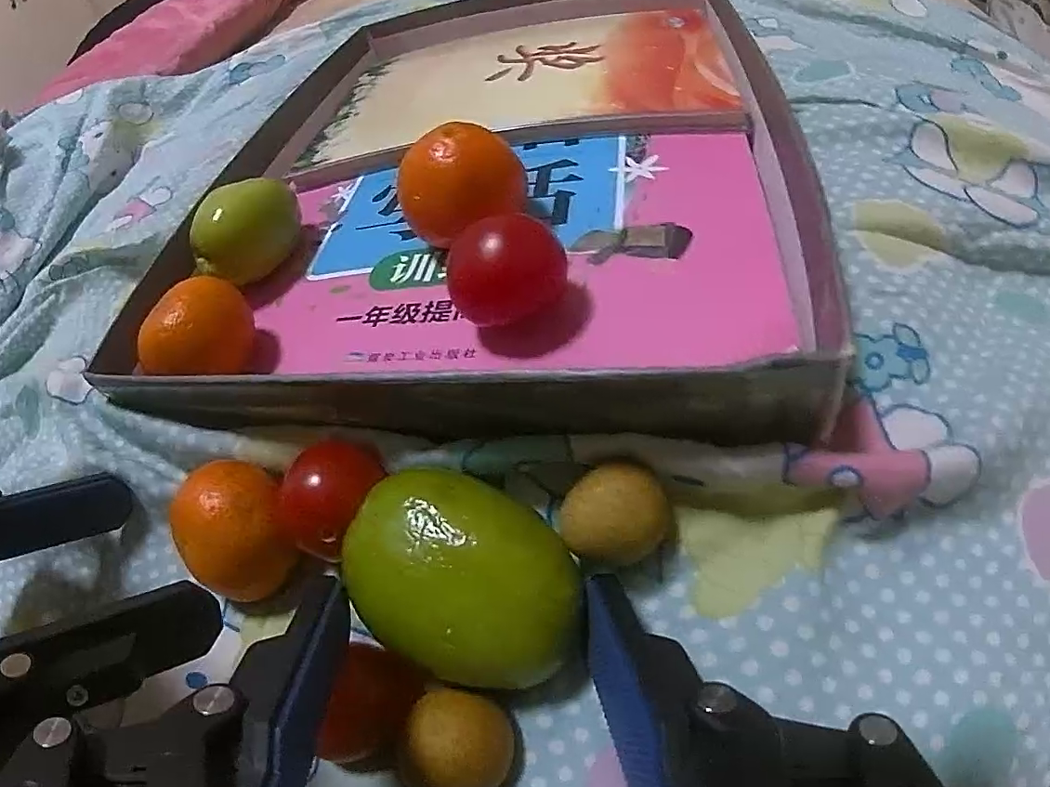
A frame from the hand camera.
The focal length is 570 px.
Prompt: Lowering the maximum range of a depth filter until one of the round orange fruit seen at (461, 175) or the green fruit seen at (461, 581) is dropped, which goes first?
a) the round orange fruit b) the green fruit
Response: a

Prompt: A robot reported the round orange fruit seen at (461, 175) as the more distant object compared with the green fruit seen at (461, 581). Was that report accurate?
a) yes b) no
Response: a

